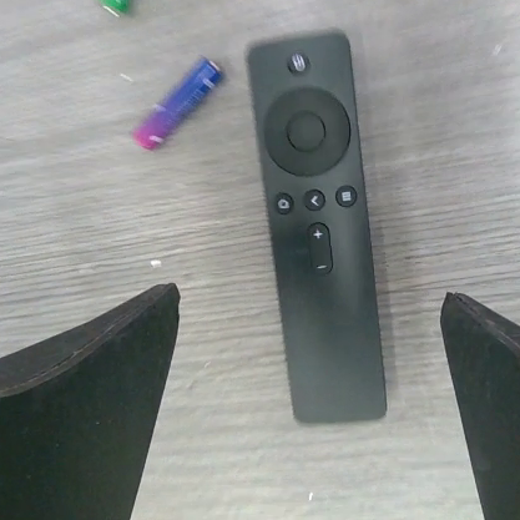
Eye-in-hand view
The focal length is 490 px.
Any idea how wide the black remote control is?
Approximately 37 mm.
What length does the black remote control have?
Approximately 148 mm.
What's the spatial distance between the blue battery at x=203, y=77 and the black remote control at x=299, y=76?
Approximately 38 mm.
